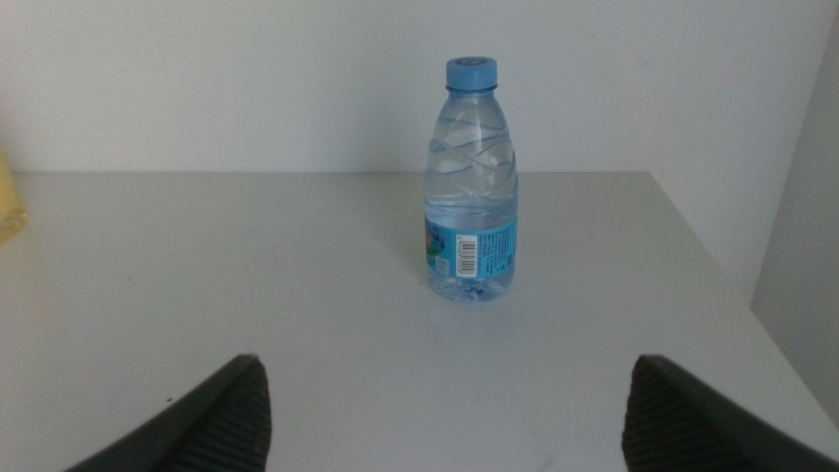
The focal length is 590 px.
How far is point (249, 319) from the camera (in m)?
0.412
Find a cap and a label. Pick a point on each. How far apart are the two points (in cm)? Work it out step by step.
Cap: pixel (469, 71), depth ≈ 34.7 cm
Label: pixel (467, 255), depth ≈ 38.6 cm
Offset across the image ≈ 10.9 cm
Depth offset = 38.6 − 34.7 = 3.9 cm
Straight-line distance = √(offset across the image² + depth offset²) = √(10.9² + 3.9²) = 11.6 cm
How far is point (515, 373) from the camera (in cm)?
35.5
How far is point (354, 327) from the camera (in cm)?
39.9
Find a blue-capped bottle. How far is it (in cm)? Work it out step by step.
Position in the image: (469, 171)
Opposite edges: (425, 178), (517, 178)
Size in the image = 517 − 425 = 92 px
Physical size ≈ 5.9 cm
Distance from the camera = focal length × physical size / size in the image = 590 × 5.9 / 92 = 37.8 cm
